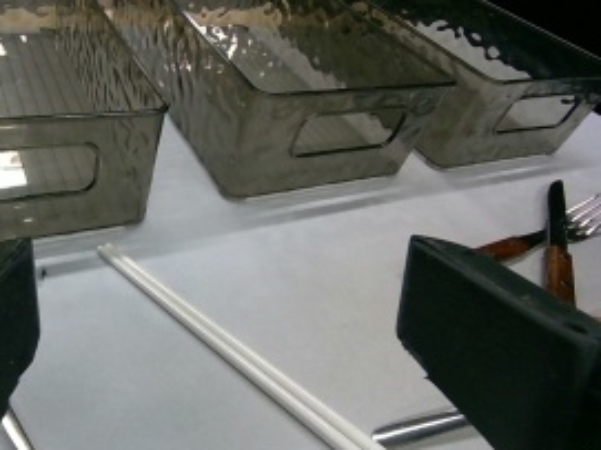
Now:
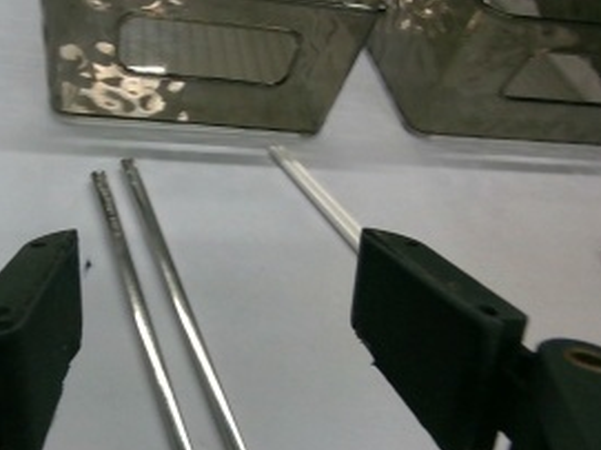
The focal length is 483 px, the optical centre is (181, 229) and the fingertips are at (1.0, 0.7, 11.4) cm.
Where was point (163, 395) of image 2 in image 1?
out of view
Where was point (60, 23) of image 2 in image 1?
out of view
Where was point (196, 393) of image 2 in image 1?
out of view
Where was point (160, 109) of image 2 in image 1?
out of view
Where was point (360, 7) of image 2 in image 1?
[147, 109]
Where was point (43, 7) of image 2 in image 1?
out of view
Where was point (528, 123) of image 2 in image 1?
[323, 169]
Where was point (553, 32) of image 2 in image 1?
[314, 100]
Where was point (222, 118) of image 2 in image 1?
[42, 229]
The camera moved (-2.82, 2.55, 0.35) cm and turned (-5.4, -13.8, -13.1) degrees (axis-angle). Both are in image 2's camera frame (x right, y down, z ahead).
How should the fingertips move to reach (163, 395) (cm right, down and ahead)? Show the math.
Same point in image 1: out of view, so can't triangulate
Depth by eye: about 17.0 cm
Right of the camera = (x - centre x) * depth / focal length = (163 - 181) * 17.0 / 483 = -0.6 cm
Down from the camera = (y - centre y) * depth / focal length = (395 - 229) * 17.0 / 483 = 5.8 cm
From the fingertips = (right, down, depth) - fingertips = (-0.6, 5.8, 17.0) - (1.0, 0.7, 11.4) = (-1.6, 5.1, 5.6) cm
Between the fingers? no
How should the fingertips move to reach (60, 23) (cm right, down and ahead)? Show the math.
Same point in image 1: out of view, so can't triangulate
Depth by eye: about 20.8 cm
Right of the camera = (x - centre x) * depth / focal length = (60 - 181) * 20.8 / 483 = -5.2 cm
Down from the camera = (y - centre y) * depth / focal length = (23 - 229) * 20.8 / 483 = -8.9 cm
From the fingertips = (right, down, depth) - fingertips = (-5.2, -8.9, 20.8) - (1.0, 0.7, 11.4) = (-6.2, -9.6, 9.4) cm
Between the fingers? no
